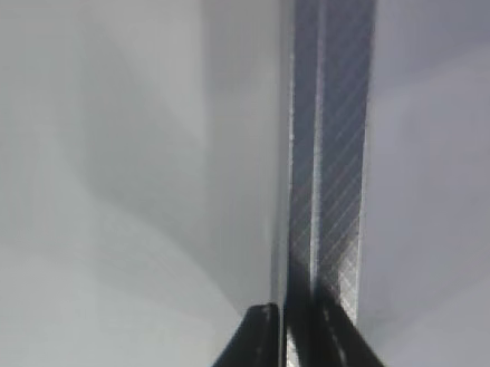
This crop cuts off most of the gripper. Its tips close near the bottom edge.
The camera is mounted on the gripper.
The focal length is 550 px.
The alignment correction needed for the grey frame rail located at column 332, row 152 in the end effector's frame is 0.006 meters right and 0.047 meters up.
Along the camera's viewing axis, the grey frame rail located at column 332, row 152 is 0.105 meters out.
